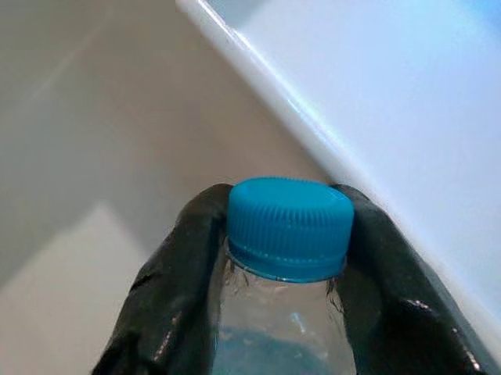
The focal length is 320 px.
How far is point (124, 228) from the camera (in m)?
0.181
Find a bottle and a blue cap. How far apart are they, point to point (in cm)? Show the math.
Bottle: pixel (274, 281), depth ≈ 7.3 cm
Blue cap: pixel (290, 226), depth ≈ 6.9 cm
Gap across the image ≈ 1.4 cm
Depth gap = 7.3 - 6.9 = 0.4 cm
Straight-line distance = √(gap across the image² + depth gap²) = √(1.4² + 0.4²) = 1.5 cm
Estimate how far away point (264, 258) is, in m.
0.071
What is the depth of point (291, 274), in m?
0.070
